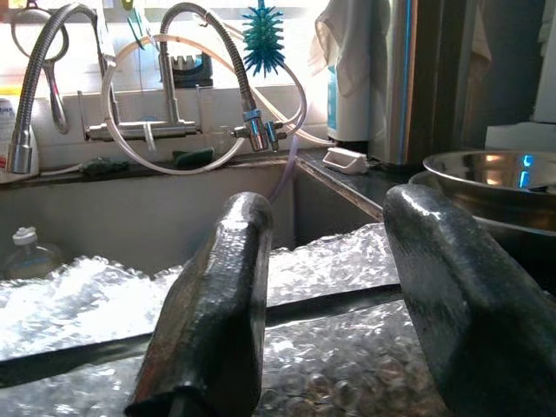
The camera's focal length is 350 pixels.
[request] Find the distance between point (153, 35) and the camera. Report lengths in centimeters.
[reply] 53.9 centimeters
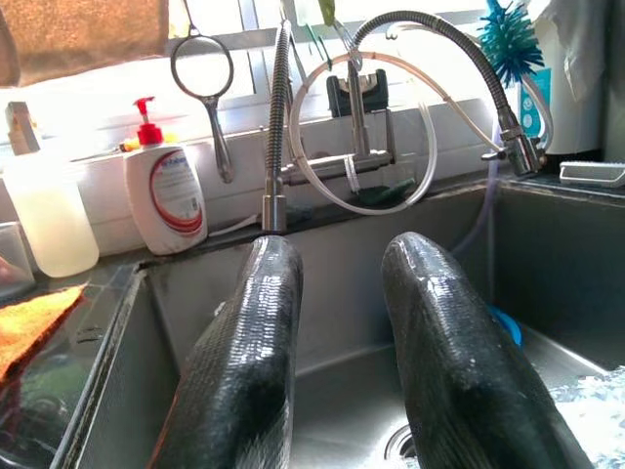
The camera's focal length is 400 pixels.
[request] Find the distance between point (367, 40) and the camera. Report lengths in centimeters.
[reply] 52.3 centimeters
